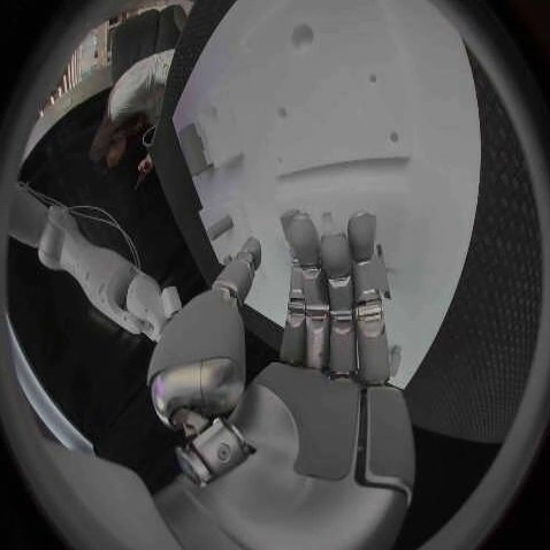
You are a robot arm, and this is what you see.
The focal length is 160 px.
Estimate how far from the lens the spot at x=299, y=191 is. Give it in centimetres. 13.1 cm
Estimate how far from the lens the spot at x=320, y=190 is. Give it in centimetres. 11.4 cm
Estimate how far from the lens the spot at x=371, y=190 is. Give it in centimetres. 8.7 cm
